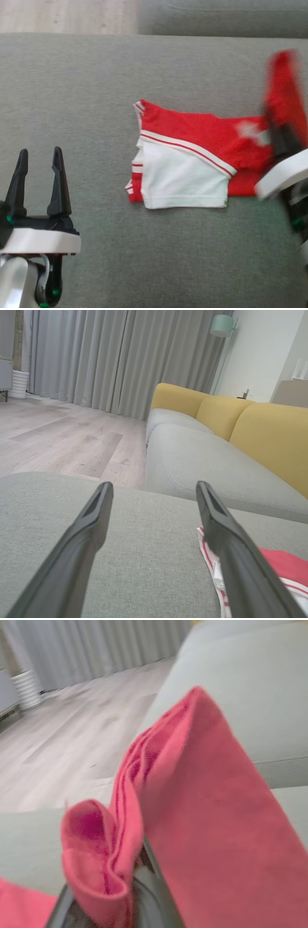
Q1. Quick one: depth of point 132,693?
a. 16 ft
b. 4 ft
c. 30 ft
d. 8 ft
A1. d

Q2. Quick one: depth of point 75,761?
a. 5 ft
b. 2 ft
c. 3 ft
d. 1 ft
A2. a

Q3. Quick one: depth of point 252,716?
A3. 2 ft

Q4. Quick one: depth of point 188,625?
a. 23 ft
b. 50 ft
c. 11 ft
A4. c

